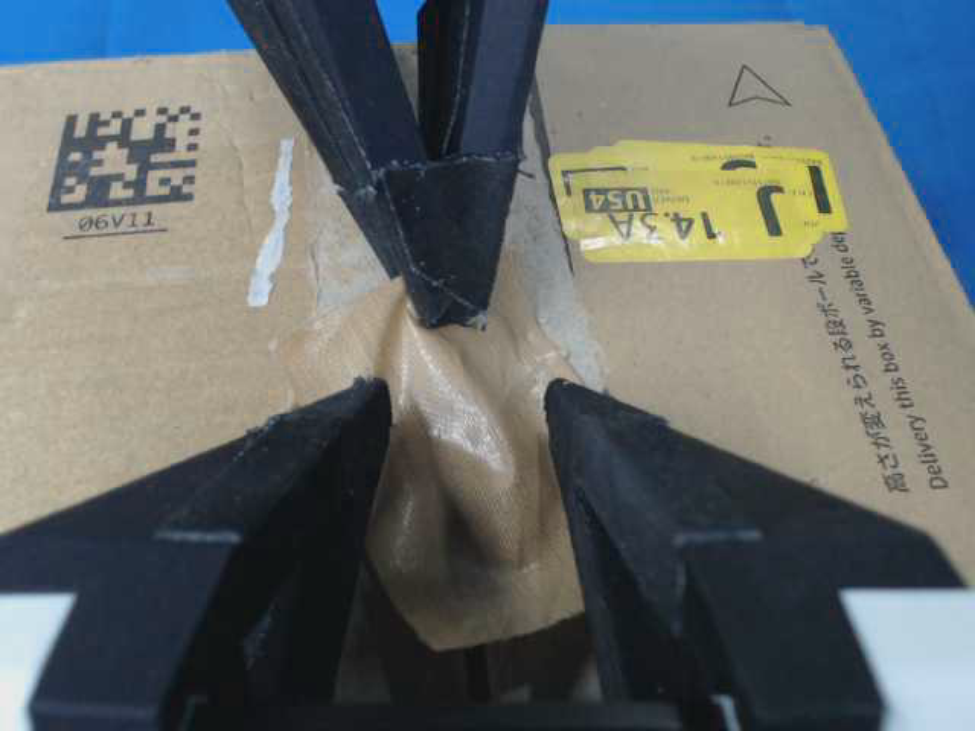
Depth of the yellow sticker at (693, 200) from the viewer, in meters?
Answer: Roughly 0.204 m.
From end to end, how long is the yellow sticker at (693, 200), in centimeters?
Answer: Best guess, 6.3 cm.
